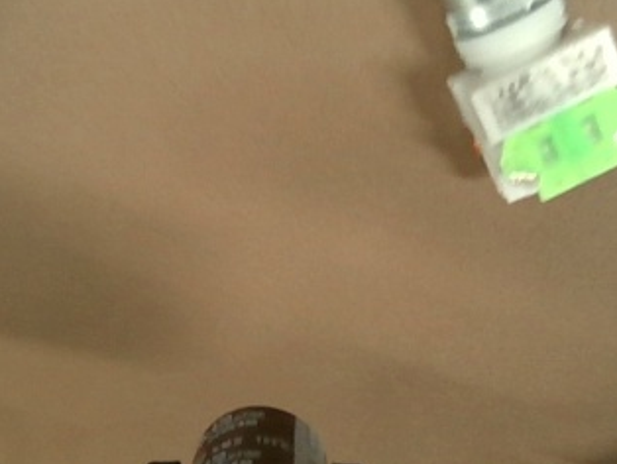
the surface at (388, 396) farther than the surface at (313, 4) by: 39 millimeters
camera depth of the surface at (8, 65): 207 millimeters
the surface at (289, 30) z distance from camera: 207 millimeters
depth of the surface at (169, 199): 221 millimeters
d(the surface at (388, 396), the surface at (413, 71)): 103 millimeters
